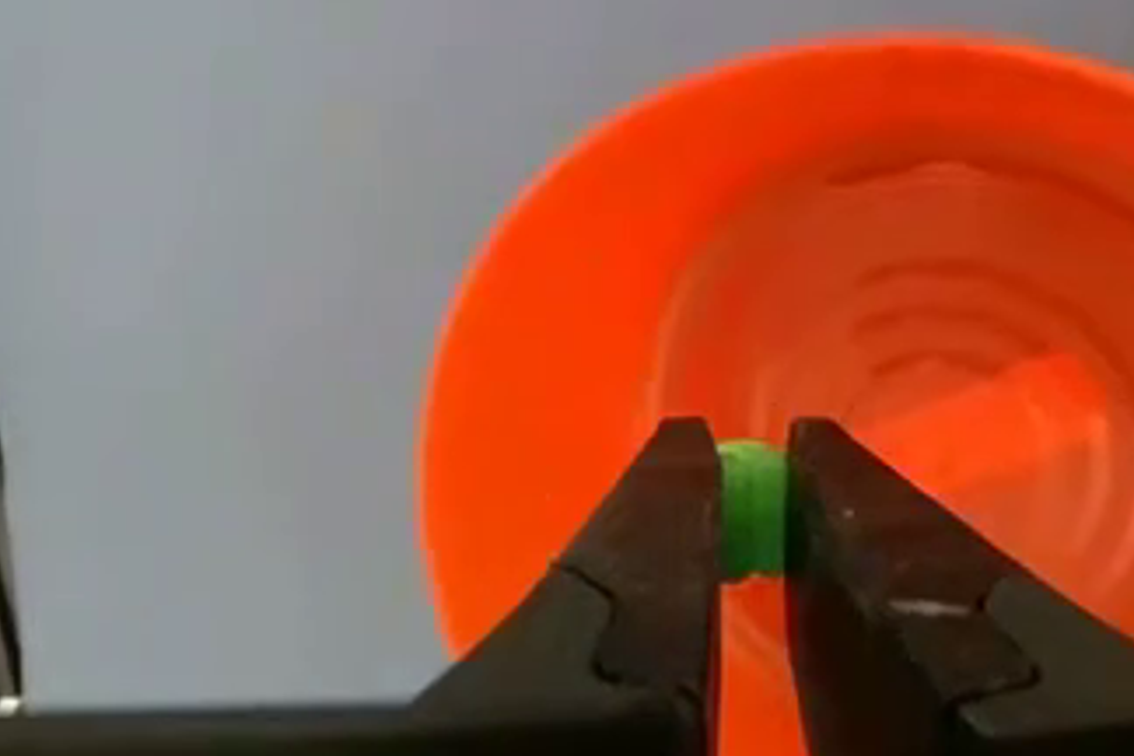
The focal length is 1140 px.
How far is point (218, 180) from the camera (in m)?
0.20
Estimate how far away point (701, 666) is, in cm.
6.1
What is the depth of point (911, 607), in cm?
6.8
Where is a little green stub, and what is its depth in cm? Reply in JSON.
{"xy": [754, 470], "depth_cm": 9.7}
